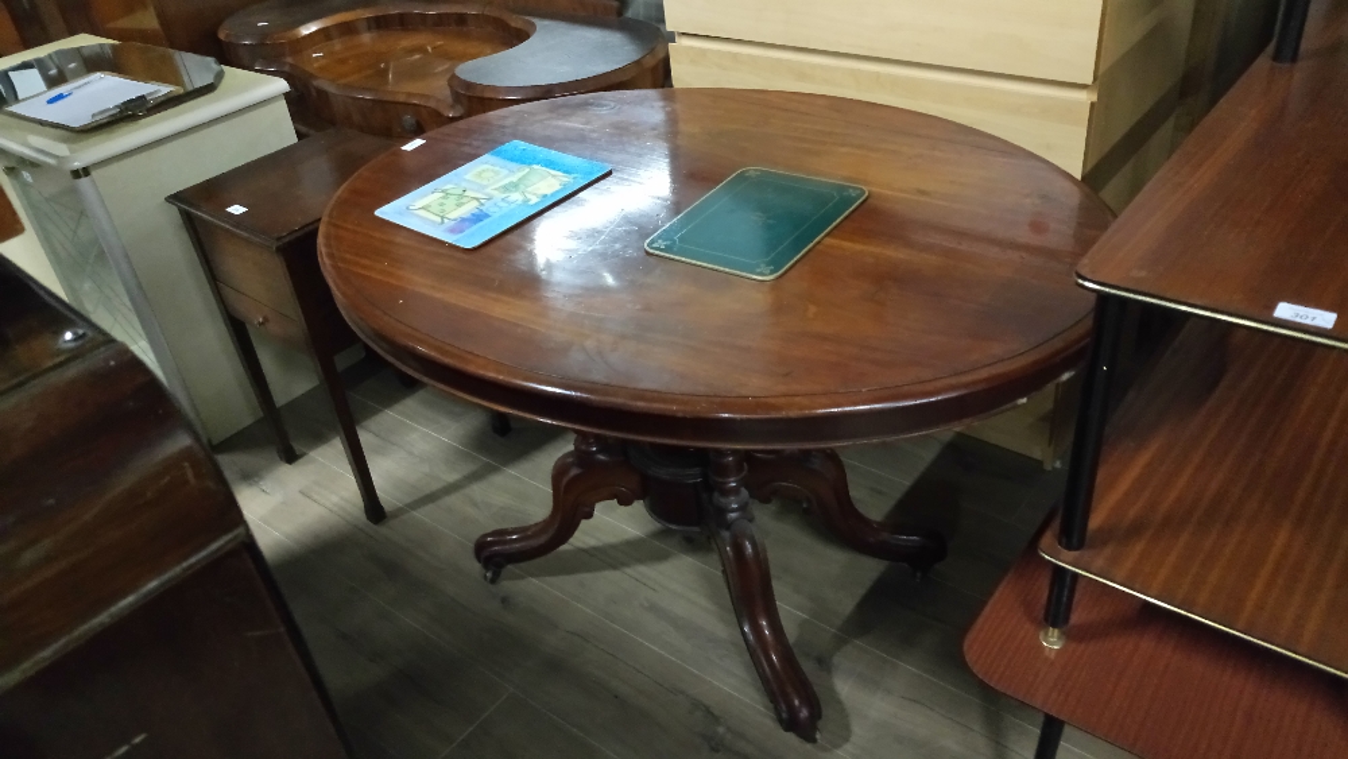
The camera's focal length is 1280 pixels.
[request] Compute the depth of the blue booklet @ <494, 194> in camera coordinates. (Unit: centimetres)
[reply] 183.1 centimetres
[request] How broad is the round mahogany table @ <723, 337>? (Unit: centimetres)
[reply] 94.2 centimetres
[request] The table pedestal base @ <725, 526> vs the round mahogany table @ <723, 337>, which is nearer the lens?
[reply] the round mahogany table
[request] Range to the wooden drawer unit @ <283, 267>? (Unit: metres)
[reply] 2.190 metres
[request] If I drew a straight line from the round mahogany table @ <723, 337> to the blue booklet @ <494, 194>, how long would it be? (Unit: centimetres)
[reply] 51.2 centimetres
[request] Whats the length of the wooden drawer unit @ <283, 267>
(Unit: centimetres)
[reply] 69.1 centimetres
